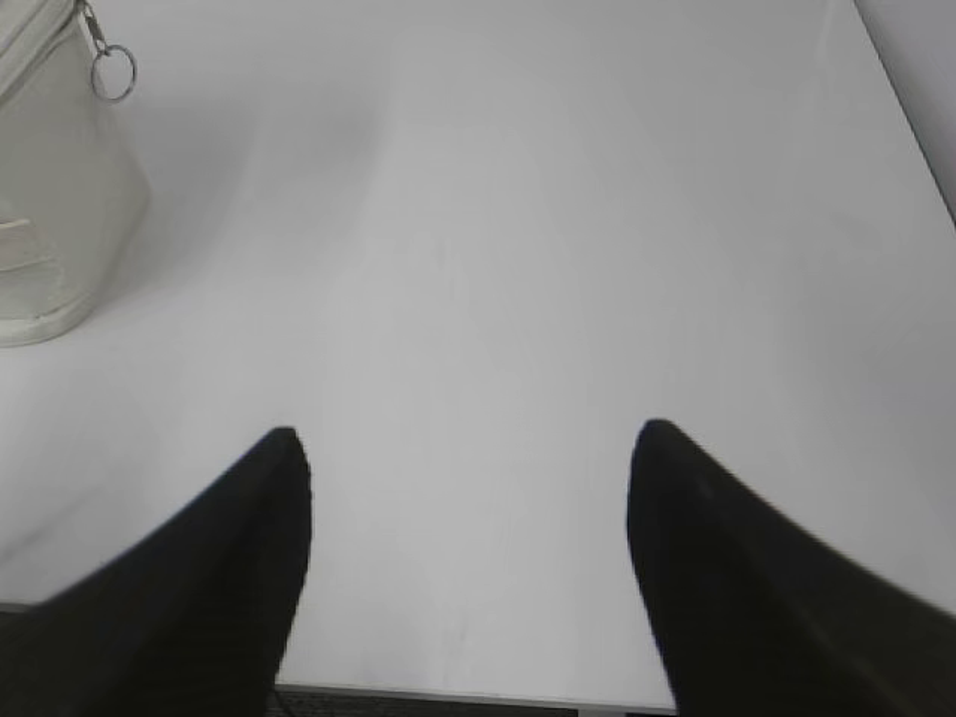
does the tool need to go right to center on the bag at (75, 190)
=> no
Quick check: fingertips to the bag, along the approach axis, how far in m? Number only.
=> 0.283
